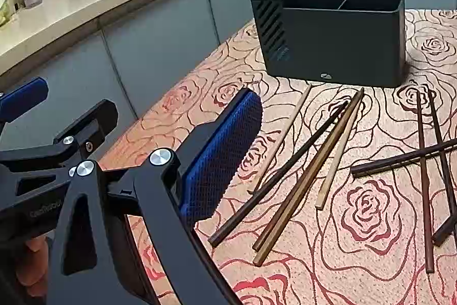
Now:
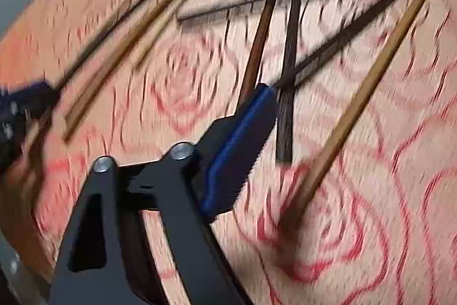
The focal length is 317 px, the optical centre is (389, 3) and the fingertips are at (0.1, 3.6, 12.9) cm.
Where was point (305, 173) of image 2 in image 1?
out of view
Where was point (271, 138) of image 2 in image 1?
[452, 251]
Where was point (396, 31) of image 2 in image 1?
out of view
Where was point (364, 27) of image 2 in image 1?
out of view
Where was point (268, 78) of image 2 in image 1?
[441, 213]
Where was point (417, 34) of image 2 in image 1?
out of view
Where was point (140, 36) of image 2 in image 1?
[313, 180]
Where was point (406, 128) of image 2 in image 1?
out of view
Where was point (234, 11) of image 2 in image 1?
[396, 163]
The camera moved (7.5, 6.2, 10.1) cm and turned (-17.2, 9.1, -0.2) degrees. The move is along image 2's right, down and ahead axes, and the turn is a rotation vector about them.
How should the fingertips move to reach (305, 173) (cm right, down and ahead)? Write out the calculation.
Same point in image 1: out of view, so can't triangulate
Depth by eye ≈ 13.2 cm
Right of the camera ≈ -4.0 cm
Down from the camera ≈ 8.2 cm
Offset = (right, down, depth) − fingertips = (-4.0, 8.2, 13.2) − (0.1, 3.6, 12.9) = (-4.1, 4.6, 0.3) cm
Between the fingers? no
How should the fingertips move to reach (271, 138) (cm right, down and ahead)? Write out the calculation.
Same point in image 1: (452, 251)
Lens distortion: too large to triangulate
Depth by eye ≈ 14.5 cm
Right of the camera ≈ -6.1 cm
Down from the camera ≈ 7.0 cm
Offset = (right, down, depth) − fingertips = (-6.1, 7.0, 14.5) − (0.1, 3.6, 12.9) = (-6.2, 3.4, 1.6) cm
Between the fingers? no
